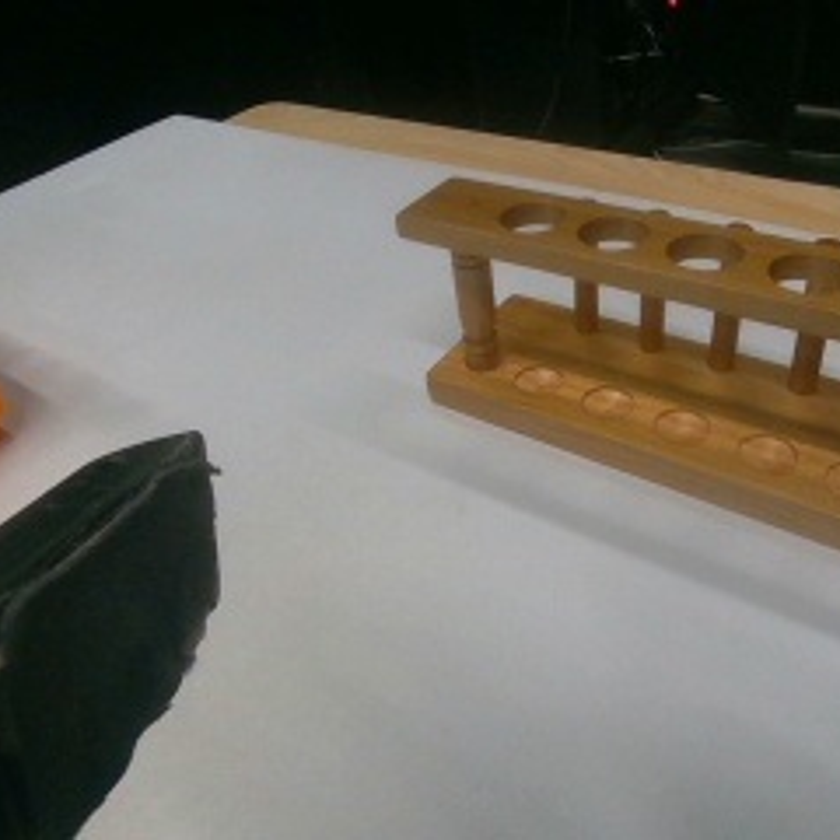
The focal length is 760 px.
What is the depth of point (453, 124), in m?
1.628
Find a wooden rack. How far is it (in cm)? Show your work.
Position in the image: (831, 456)
Edges: (786, 526), (839, 244)
Apparent span = √((839 - 786)² + (526 - 244)²) = 287 px
Actual span ≈ 9.0 cm
Depth = focal length × actual span / apparent span = 760 × 9.0 / 287 = 23.8 cm
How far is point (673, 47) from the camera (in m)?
1.902
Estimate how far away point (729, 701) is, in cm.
20.9
